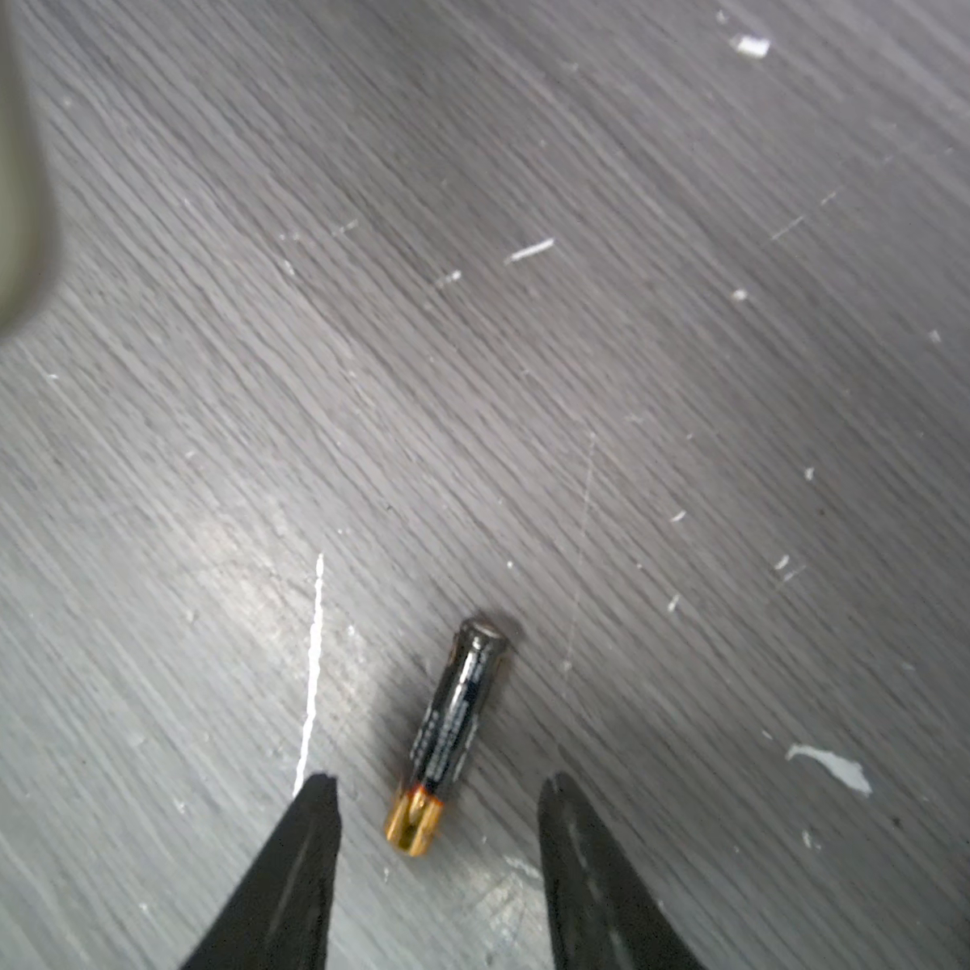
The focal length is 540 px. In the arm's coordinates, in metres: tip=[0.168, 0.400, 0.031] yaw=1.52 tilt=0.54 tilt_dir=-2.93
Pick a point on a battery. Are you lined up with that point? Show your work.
Battery: pixel (479, 648)
Going straight down, the gripper lands at: (444, 772)
Offset right in the image ≈ 0.007 m
Offset up in the image ≈ 0.022 m
Image right, in the arm's axes = (cos(yaw), sin(yaw)) = (cos(1.52), sin(1.52)) = (0.051, 0.999)
Image up, in the arm's axes = (-sin(yaw), cos(yaw)) = (-0.999, 0.051)
Move = offset right × image right + offset up × image up = 0.007 × (0.051, 0.999) + 0.022 × (-0.999, 0.051) = (-0.022, 0.008) m
New position = tip + move = (0.168, 0.400) + (-0.022, 0.008) = (0.146, 0.408) m
Length of the move = √((-0.022)² + 0.008²) = 0.023 m
Lined up (within 0.02 m)? 0.023 ≥ 0.02, so no
